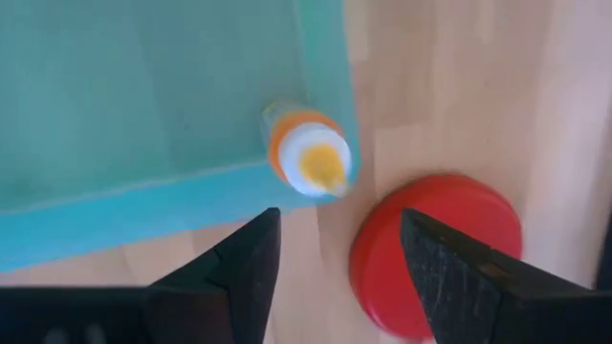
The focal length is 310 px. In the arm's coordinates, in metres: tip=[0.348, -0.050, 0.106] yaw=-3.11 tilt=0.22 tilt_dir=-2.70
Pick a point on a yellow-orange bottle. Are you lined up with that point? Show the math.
Yellow-orange bottle: at (308, 152)
Where the gripper would land: (287, 155)
Gap right in the image ≈ -0.006 m, after correcting for the viewing angle (in raw pixels, the point is right of the landing spot)
Gap up in the image ≈ 0.022 m
Image right, in the arm's axes = (cos(yaw), sin(yaw)) = (cos(-3.11), sin(-3.11)) = (-1.000, -0.032)
Image up, in the arm's axes = (-sin(yaw), cos(yaw)) = (0.032, -1.000)
Move = gap right × image right + gap up × image up = -0.006 × (-1.000, -0.032) + 0.022 × (0.032, -1.000) = (0.007, -0.022) m
New position = tip + move = (0.348, -0.050) + (0.007, -0.022) = (0.355, -0.072) m
Distance to move = √(0.007² + (-0.022)²) = 0.023 m
Lined up (within 0.02 m)? 0.023 ≥ 0.02, so no
